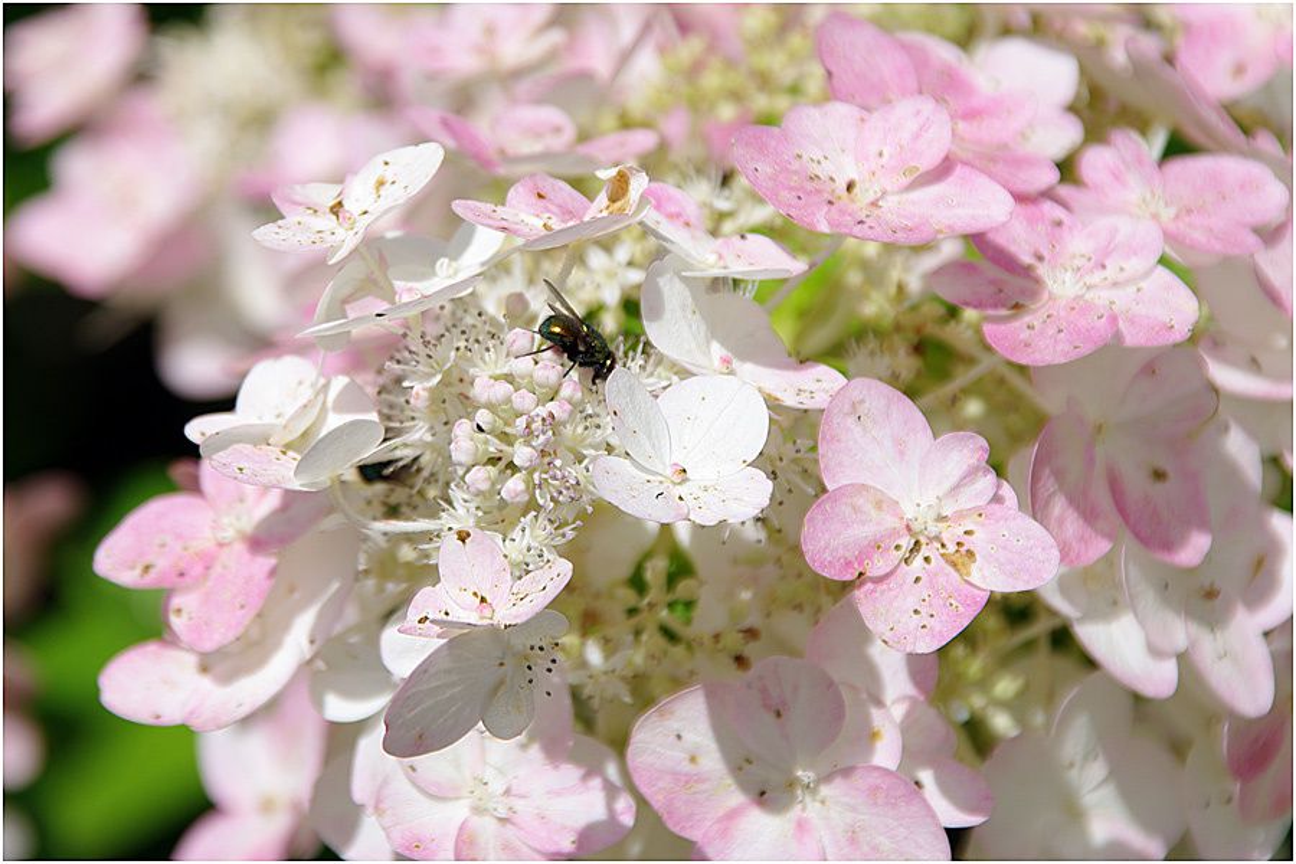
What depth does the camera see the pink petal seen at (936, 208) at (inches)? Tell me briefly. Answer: 7.6in, roughly.
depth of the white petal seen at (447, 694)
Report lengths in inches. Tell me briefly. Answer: 7.0in or so.
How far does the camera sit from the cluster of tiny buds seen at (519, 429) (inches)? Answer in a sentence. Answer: It's about 7.3in away.
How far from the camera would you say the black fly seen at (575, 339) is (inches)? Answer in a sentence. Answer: That's 7.4in.
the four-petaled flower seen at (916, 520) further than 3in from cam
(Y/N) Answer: Y
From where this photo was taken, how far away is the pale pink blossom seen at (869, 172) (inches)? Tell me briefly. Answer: 7.7in from the camera.
